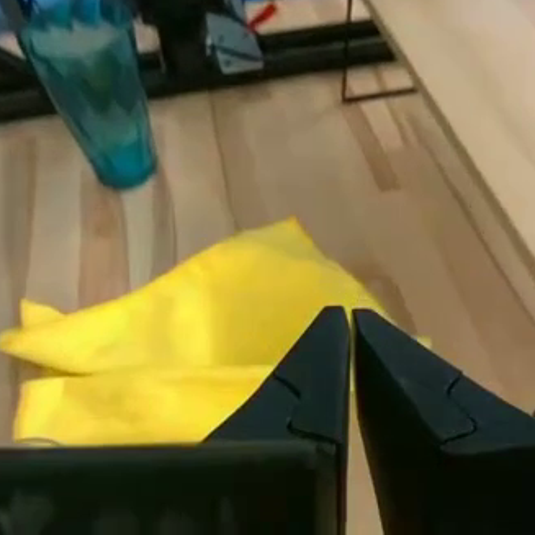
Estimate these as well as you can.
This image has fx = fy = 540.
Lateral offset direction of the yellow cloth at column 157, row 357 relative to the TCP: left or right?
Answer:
left
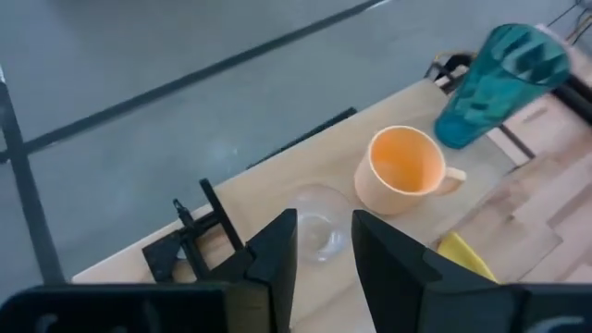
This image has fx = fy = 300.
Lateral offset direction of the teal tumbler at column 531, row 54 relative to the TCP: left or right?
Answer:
right
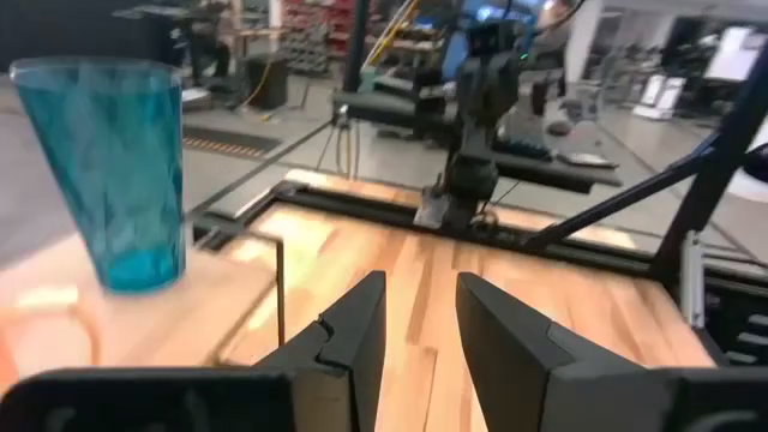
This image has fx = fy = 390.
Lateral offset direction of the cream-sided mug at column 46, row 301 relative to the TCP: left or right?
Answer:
left
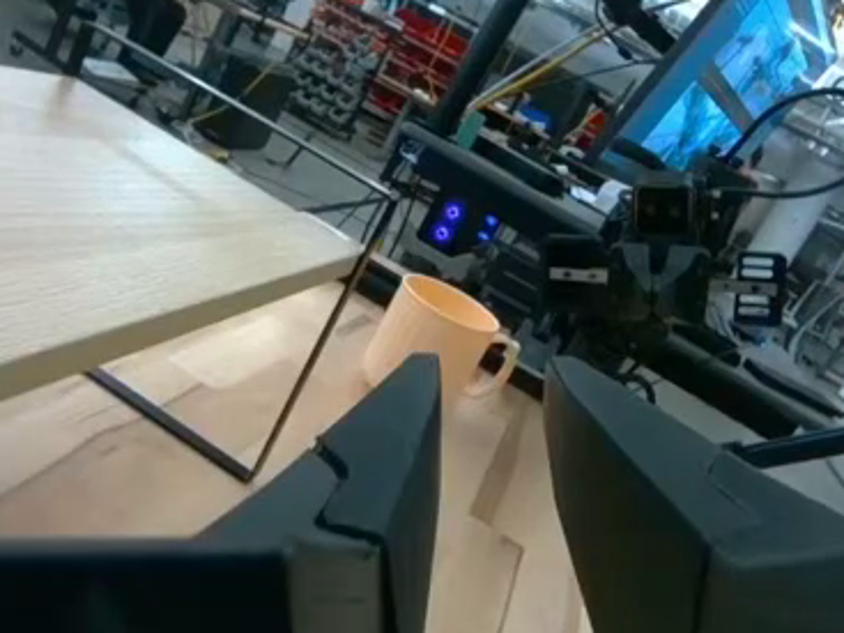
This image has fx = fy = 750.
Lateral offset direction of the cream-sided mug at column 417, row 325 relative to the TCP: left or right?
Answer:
left
